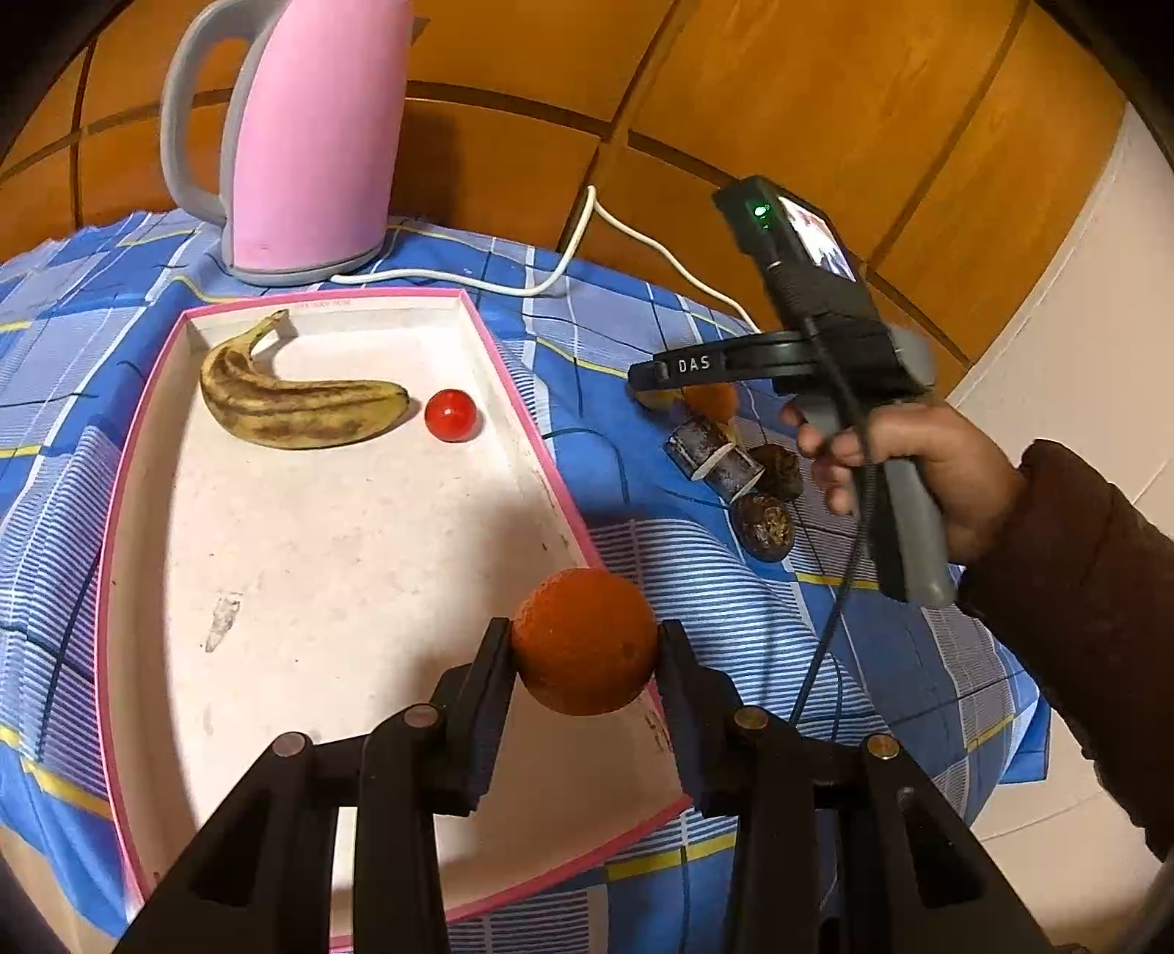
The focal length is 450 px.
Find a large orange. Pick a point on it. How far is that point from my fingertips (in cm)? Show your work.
Where the fingertips would meet: pixel (582, 629), depth: about 13.1 cm
Large orange: pixel (585, 630), depth: about 10.1 cm
Ahead = object depth - fingertip depth = 10.1 - 13.1 = -3.0 cm
Right of the fingertips: about 0.1 cm
Down from the fingertips: about -0.7 cm
Distance = sqrt(ahead^2 + right^2 + down^2) = sqrt((-3.0)^2 + 0.1^2 + (-0.7)^2) = 3.1 cm
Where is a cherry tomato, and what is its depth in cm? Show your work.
Location: (450, 412)
Edge pixels: (450, 389), (450, 442)
Span in pixels = 442 - 389 = 53 px
Physical span: about 2.5 cm
Depth = focal length * physical span / span in pixels = 450 * 2.5 / 53 = 21.2 cm
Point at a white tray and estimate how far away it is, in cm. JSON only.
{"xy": [368, 564], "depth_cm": 16.1}
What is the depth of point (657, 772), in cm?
14.4
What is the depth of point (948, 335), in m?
0.54
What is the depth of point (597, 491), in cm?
21.2
